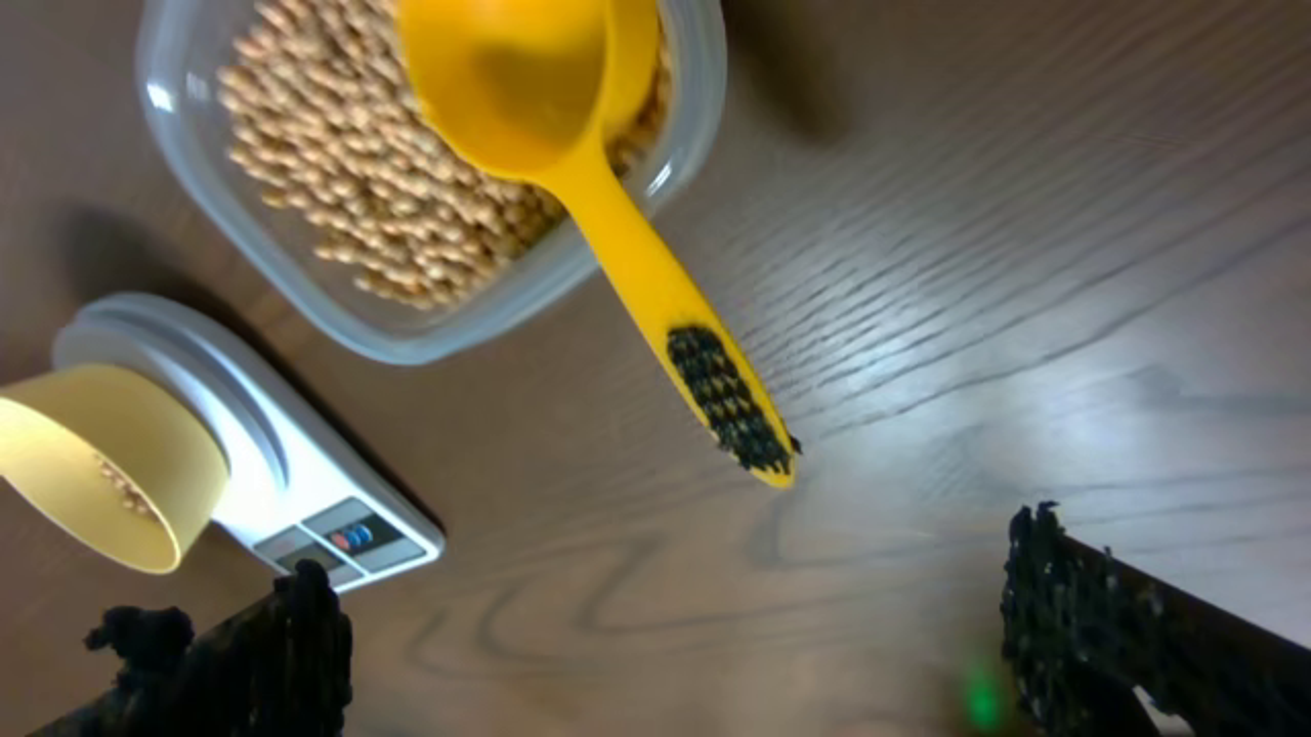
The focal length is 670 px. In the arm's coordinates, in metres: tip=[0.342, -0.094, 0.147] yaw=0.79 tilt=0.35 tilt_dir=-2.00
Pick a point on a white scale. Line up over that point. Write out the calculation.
White scale: pixel (312, 504)
Going straight down, the gripper lands at: (807, 237)
Gap right in the image ≈ -0.256 m
Gap up in the image ≈ -0.189 m
Image right, in the arm's axes = (cos(yaw), sin(yaw)) = (cos(0.79), sin(0.79)) = (0.704, 0.710)
Image up, in the arm's axes = (-sin(yaw), cos(yaw)) = (-0.710, 0.704)
Move = gap right × image right + gap up × image up = -0.256 × (0.704, 0.710) + (-0.189) × (-0.710, 0.704) = (-0.046, -0.315) m
Goal = tip + move = (0.342, -0.094) + (-0.046, -0.315) = (0.296, -0.409) m
Length of the move = √((-0.046)² + (-0.315)²) = 0.318 m
Lined up to begin with (within 0.02 m)? 0.318 ≥ 0.02, so no
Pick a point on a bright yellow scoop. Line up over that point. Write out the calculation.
Bright yellow scoop: pixel (529, 68)
Going straight down, the gripper lands at: (807, 237)
Gap right in the image ≈ -0.070 m
Gap up in the image ≈ 0.056 m
Image right, in the arm's axes = (cos(yaw), sin(yaw)) = (cos(0.79), sin(0.79)) = (0.704, 0.710)
Image up, in the arm's axes = (-sin(yaw), cos(yaw)) = (-0.710, 0.704)
Move = gap right × image right + gap up × image up = -0.070 × (0.704, 0.710) + 0.056 × (-0.710, 0.704) = (-0.089, -0.010) m
Goal = tip + move = (0.342, -0.094) + (-0.089, -0.010) = (0.253, -0.104) m
Length of the move = √((-0.089)² + (-0.010)²) = 0.090 m
Lined up to begin with (within 0.02 m)? 0.090 ≥ 0.02, so no
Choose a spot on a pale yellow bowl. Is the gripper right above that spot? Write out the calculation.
Pale yellow bowl: pixel (85, 412)
Going straight down, the gripper lands at: (807, 237)
Gap right in the image ≈ -0.299 m
Gap up in the image ≈ -0.095 m
Image right, in the arm's axes = (cos(yaw), sin(yaw)) = (cos(0.79), sin(0.79)) = (0.704, 0.710)
Image up, in the arm's axes = (-sin(yaw), cos(yaw)) = (-0.710, 0.704)
Move = gap right × image right + gap up × image up = -0.299 × (0.704, 0.710) + (-0.095) × (-0.710, 0.704) = (-0.143, -0.279) m
Goal = tip + move = (0.342, -0.094) + (-0.143, -0.279) = (0.199, -0.373) m
Length of the move = √((-0.143)² + (-0.279)²) = 0.314 m
Lined up (within 0.02 m)? 0.314 ≥ 0.02, so no
